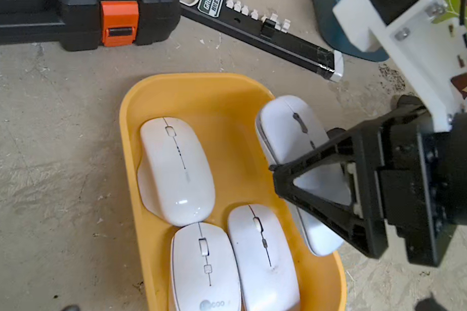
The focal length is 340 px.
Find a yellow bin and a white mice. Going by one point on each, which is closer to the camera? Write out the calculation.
Yellow bin: at (217, 102), depth ≈ 38.0 cm
White mice: at (176, 188), depth ≈ 31.0 cm
Comparison: 31.0 < 38.0
Closer to the camera: white mice
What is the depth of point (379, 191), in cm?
17.0
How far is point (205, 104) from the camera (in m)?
0.38
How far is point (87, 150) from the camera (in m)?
0.33
